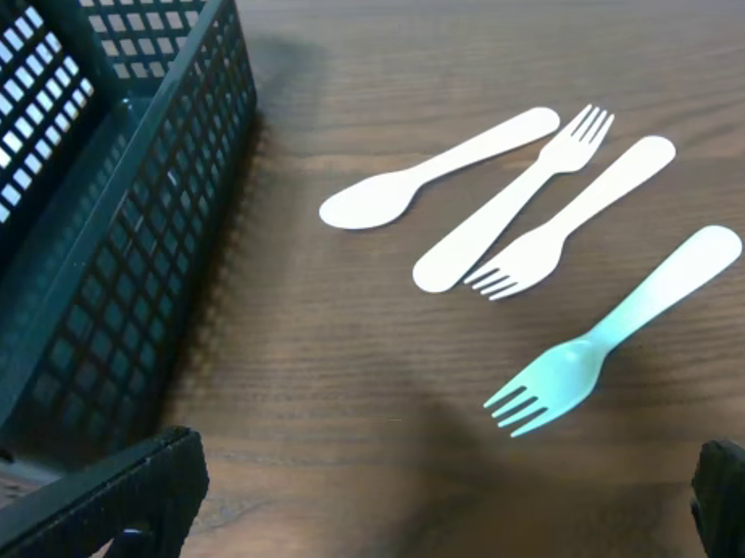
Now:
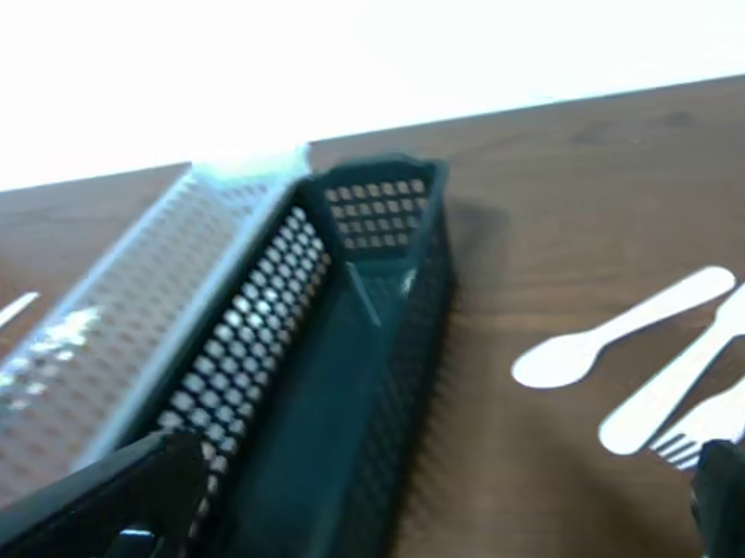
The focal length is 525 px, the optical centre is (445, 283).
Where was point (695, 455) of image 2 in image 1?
[511, 288]
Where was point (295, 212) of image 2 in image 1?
[28, 12]
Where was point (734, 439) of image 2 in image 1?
[546, 271]
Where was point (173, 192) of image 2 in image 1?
out of view
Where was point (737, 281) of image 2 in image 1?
[562, 122]
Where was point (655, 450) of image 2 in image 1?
[468, 285]
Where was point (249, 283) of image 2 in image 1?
out of view
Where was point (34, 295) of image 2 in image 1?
out of view
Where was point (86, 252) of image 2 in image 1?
out of view
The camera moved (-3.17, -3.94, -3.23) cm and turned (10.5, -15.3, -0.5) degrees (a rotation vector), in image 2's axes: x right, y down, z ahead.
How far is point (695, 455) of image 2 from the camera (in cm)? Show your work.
Same point in image 1: (511, 288)
Lens distortion: small
Without the rotation = (511, 288) rotated by (-10.5, 15.3, 0.5) degrees = (665, 391)
Disparity in y = 391 - 455 = -64 px
Pixels from centre = 391 - 283 = 108 px
Depth = (focal length * move down - pixels from centre * move ahead) / disparity = (525 * (-3.94) - 108 * (-3.23)) / (-64) = (-2068.5 - (-348.84)) / (-64) = -1719.66 / (-64) = 26.9 cm
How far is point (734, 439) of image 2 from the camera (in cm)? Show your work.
Same point in image 1: (546, 271)
Lens distortion: small
Without the rotation = (546, 271) rotated by (-10.5, 15.3, 0.5) degrees = (706, 374)
Disparity in y = 374 - 439 = -65 px
Pixels from centre = 374 - 283 = 91 px
Depth = (focal length * move down - pixels from centre * move ahead) / disparity = (525 * (-3.94) - 91 * (-3.23)) / (-65) = (-2068.5 - (-293.93)) / (-65) = -1774.57 / (-65) = 27.3 cm
